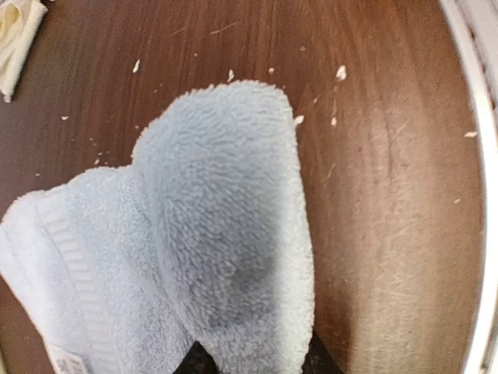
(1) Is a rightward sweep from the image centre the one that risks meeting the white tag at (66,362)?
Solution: no
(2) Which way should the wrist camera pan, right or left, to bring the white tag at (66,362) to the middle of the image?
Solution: left
